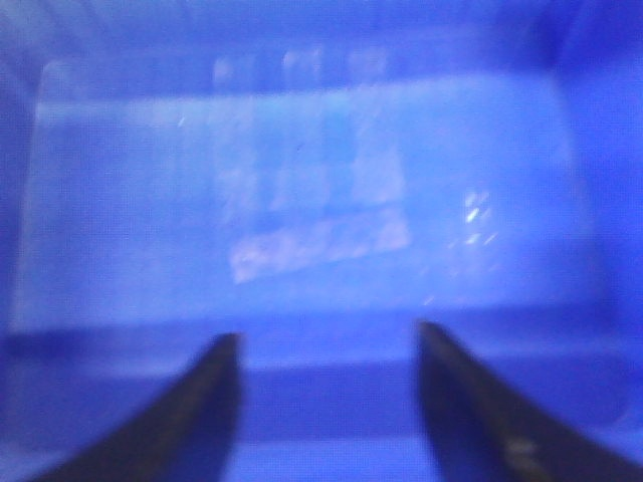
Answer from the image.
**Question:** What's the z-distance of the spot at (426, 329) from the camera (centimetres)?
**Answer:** 10.9 cm

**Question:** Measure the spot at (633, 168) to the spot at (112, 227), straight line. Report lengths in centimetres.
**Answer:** 34.2 cm

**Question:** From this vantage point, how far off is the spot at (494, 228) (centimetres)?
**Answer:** 34.8 cm

